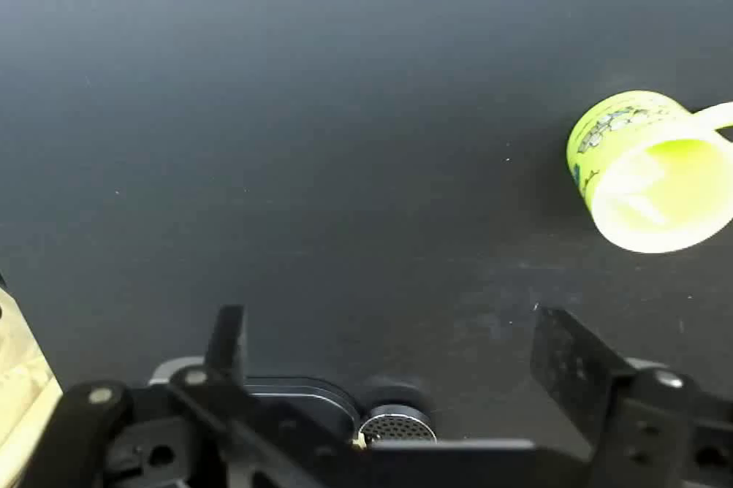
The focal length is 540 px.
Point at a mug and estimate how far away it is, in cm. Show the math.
Location: (652, 174)
Opposite edges: (661, 93), (661, 253)
Apparent size = 253 − 93 = 160 px
True size ≈ 11.5 cm
Distance = focal length × true size ÷ apparent size = 540 × 11.5 ÷ 160 = 38.8 cm
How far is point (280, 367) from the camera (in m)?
0.65
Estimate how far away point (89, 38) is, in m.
0.46
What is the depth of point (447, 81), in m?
0.42
